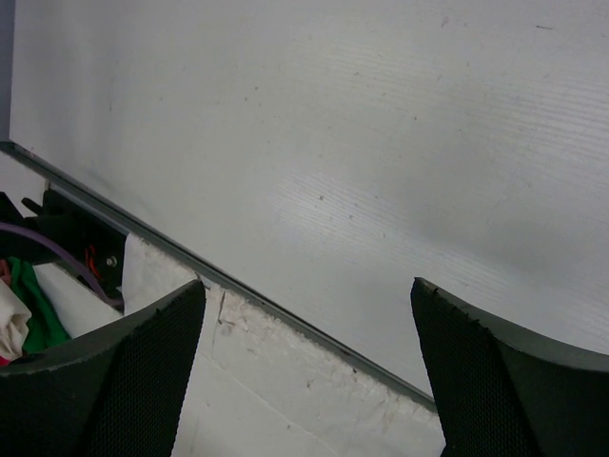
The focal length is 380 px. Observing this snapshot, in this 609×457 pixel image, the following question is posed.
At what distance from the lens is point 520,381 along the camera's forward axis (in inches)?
2.88

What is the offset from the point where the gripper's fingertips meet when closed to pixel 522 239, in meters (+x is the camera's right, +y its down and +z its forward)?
(0.144, -0.015, 0.103)

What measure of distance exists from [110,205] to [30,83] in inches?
10.14

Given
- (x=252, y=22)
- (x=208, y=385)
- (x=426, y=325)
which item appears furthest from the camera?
(x=208, y=385)

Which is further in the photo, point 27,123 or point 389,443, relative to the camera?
point 27,123

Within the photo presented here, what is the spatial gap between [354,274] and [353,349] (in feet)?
0.224

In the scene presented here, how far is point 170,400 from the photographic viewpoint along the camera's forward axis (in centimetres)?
11.2

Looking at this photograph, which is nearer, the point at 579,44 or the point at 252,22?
the point at 579,44

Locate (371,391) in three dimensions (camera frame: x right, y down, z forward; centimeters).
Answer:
(5.0, 13.4, 31.7)

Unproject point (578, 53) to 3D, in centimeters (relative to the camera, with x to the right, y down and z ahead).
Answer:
(16.2, -11.0, 22.6)

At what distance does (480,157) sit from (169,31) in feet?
1.129

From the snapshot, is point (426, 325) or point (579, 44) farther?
point (579, 44)

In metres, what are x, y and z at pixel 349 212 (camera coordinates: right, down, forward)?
(0.031, -0.018, 0.315)

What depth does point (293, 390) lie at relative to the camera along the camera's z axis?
0.360 metres

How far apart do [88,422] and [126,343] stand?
1.9 centimetres

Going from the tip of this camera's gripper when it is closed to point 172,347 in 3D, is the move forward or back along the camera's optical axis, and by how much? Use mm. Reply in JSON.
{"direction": "back", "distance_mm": 36}

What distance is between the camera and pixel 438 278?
0.285m

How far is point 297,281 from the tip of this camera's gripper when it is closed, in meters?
0.204

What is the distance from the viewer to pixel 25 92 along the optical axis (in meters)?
0.569

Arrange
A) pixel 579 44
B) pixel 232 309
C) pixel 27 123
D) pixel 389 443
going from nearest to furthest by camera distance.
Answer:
pixel 579 44 < pixel 389 443 < pixel 232 309 < pixel 27 123

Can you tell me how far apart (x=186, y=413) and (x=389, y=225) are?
0.348m

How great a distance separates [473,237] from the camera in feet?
0.880

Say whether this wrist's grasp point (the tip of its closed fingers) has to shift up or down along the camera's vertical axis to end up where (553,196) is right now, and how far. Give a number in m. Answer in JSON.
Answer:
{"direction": "up", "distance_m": 0.042}

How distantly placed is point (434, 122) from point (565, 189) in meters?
0.097

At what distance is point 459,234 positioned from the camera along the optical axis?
273 millimetres

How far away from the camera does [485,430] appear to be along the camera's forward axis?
0.290 ft

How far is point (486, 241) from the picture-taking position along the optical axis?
0.264 meters
